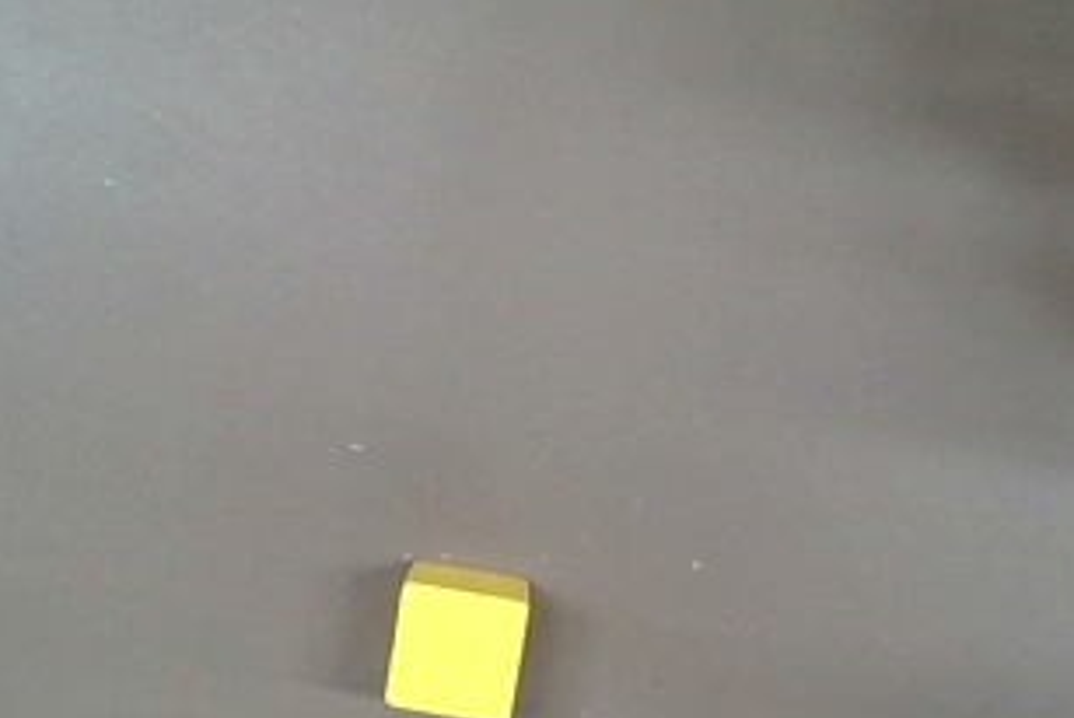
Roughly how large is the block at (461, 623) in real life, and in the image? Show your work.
Actual span ≈ 5.8 cm
Edges: (447, 717), (470, 568)
Apparent span = sqrt((470 - 447)^2 + (717 - 568)^2) = 151 px
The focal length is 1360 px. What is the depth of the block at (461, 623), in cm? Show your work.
Depth = focal length * actual span / apparent span = 1360 * 5.8 / 151 = 52.2 cm
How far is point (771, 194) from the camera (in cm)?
55.8
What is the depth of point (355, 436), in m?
0.566
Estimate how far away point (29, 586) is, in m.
0.572
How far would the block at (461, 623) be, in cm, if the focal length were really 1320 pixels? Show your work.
Depth = focal length * actual span / apparent span = 1320 * 5.8 / 151 = 50.7 cm
